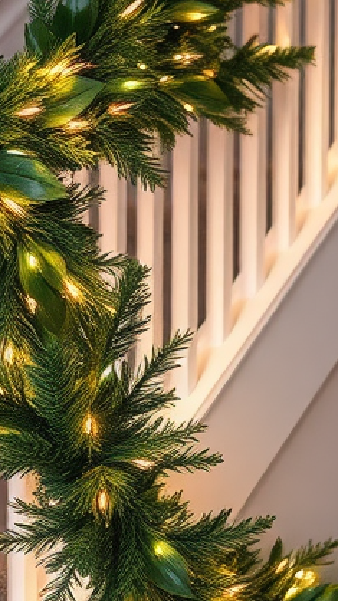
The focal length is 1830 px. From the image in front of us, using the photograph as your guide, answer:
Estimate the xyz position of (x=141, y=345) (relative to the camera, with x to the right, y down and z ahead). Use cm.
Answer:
(-4, 7, 295)

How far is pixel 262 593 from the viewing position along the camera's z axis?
9.51 feet

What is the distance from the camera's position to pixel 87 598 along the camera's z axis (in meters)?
2.78

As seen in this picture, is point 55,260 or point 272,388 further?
point 272,388

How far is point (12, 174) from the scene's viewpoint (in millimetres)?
2438

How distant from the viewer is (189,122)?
3042 mm

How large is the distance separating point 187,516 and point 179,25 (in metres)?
0.75

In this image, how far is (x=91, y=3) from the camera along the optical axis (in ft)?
8.57

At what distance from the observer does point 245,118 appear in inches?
121

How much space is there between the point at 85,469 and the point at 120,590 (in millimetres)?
194

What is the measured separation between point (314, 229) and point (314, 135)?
0.55 feet

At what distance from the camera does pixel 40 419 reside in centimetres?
255

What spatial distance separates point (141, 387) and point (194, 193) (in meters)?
0.52

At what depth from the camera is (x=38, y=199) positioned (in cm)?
242

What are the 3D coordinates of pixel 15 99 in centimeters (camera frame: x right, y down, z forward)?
(-21, -27, 247)

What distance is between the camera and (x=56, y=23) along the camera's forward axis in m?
2.61

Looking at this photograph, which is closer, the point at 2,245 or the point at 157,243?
the point at 2,245

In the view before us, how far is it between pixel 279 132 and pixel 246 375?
43 cm

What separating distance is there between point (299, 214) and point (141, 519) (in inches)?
33.4

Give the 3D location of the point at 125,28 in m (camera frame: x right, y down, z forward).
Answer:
(-0.06, -0.39, 2.63)
